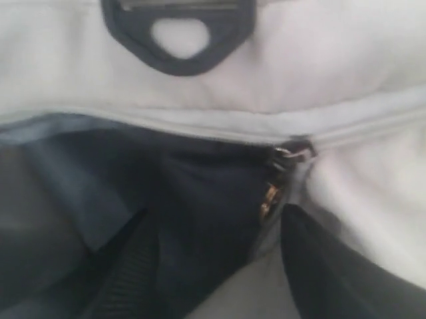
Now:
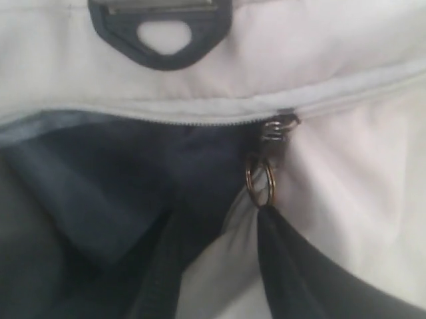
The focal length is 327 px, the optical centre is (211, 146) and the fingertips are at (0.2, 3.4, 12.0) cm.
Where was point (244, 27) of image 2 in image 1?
[271, 29]
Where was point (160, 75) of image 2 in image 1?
[174, 81]
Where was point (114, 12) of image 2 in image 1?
[129, 8]
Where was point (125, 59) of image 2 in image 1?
[137, 61]
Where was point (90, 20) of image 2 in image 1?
[102, 16]
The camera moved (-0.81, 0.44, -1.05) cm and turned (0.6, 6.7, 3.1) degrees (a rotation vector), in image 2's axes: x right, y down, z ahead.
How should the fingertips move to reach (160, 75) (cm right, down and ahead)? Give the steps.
Match in image 1: (174, 81)
Lens distortion: small
With the camera's turn undone = (174, 81) rotated by (-0.6, -6.7, -3.1) degrees = (131, 86)
Shift in x = 131 - 160 = -29 px
Pixels from centre = 131 - 211 = -80 px
Depth = (focal length × move right - pixels from centre × move ahead) / shift = (327 × (-0.81) - (-80) × (-1.05)) / (-29) = (-264.87 - 84) / (-29) = -348.87 / (-29) = 12.0 cm
Right of the camera = (x - centre x) × depth / focal length = (160 - 211) × 12.0 / 327 = -1.9 cm
Down from the camera = (y - centre y) × depth / focal length = (75 - 146) × 12.0 / 327 = -2.6 cm
Offset = (right, down, depth) - fingertips = (-1.9, -2.6, 12.0) - (0.2, 3.4, 12.0) = (-2.1, -6.0, 0.0) cm
Between the fingers? no
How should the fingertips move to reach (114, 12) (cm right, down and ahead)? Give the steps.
Match in image 1: (129, 8)
Lens distortion: small
With the camera's turn undone = (129, 8) rotated by (-0.6, -6.7, -3.1) degrees = (80, 13)
Shift in x = 80 - 114 = -34 px
Pixels from centre = 80 - 211 = -131 px
Depth = (focal length × move right - pixels from centre × move ahead) / shift = (327 × (-0.81) - (-131) × (-1.05)) / (-34) = (-264.87 - 137.55) / (-34) = -402.42 / (-34) = 11.8 cm
Right of the camera = (x - centre x) × depth / focal length = (114 - 211) × 11.8 / 327 = -3.5 cm
Down from the camera = (y - centre y) × depth / focal length = (12 - 146) × 11.8 / 327 = -4.8 cm
Offset = (right, down, depth) - fingertips = (-3.5, -4.8, 11.8) - (0.2, 3.4, 12.0) = (-3.7, -8.2, -0.2) cm
Between the fingers? no
